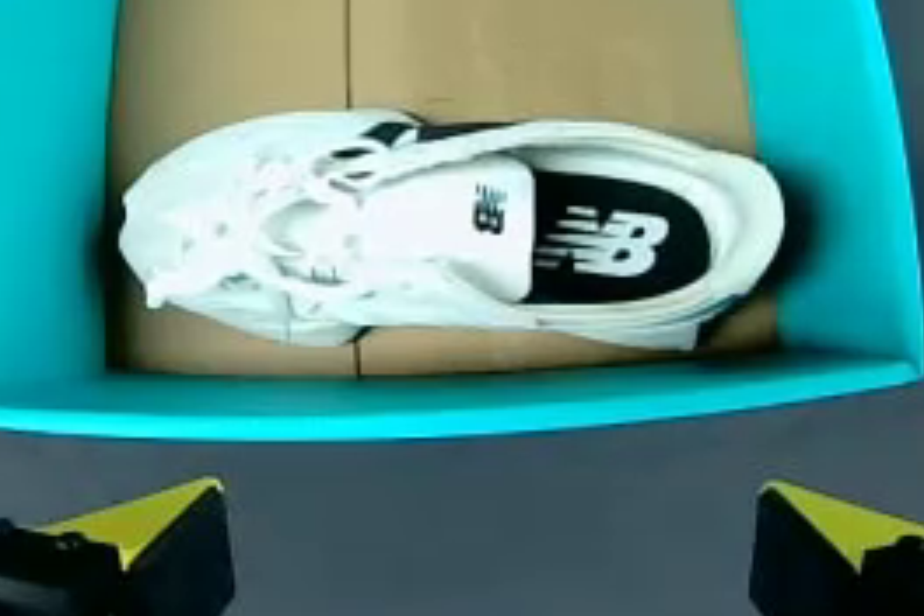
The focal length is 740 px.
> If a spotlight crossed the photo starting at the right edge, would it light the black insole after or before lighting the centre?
Before
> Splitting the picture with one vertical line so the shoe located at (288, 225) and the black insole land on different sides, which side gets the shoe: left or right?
Left
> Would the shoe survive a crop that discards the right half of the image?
Yes
